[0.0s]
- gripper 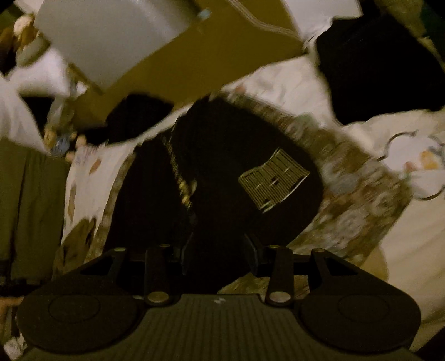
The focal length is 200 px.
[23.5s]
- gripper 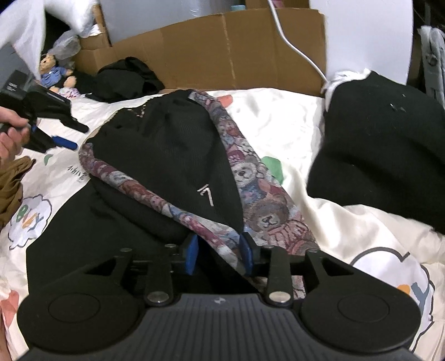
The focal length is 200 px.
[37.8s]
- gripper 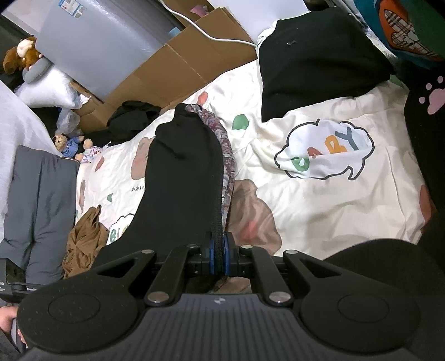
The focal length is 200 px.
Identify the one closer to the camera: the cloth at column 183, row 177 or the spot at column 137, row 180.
The cloth at column 183, row 177.
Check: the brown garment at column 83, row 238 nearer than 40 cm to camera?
No.
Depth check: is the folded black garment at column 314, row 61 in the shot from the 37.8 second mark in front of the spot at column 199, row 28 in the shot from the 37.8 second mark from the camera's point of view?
Yes.
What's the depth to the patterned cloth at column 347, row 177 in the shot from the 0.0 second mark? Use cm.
23.4 cm.
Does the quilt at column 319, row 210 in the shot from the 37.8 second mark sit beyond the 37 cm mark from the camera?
No.
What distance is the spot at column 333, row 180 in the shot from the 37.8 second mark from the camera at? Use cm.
26.3 cm.
